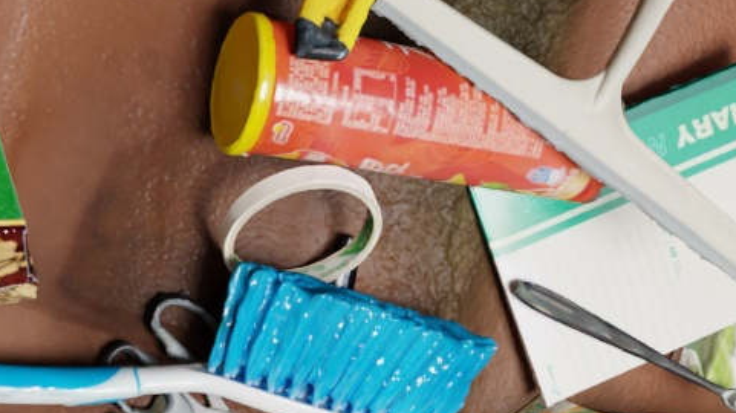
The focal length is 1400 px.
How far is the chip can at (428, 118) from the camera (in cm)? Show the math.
Edge pixels: (211, 133), (601, 185)
True size across the line of sight ≈ 20.8 cm
Size in the image = √((601 − 211)² + (185 − 133)²) = 393 px
Depth = focal length × true size ÷ size in the image = 1400 × 20.8 ÷ 393 = 74.1 cm
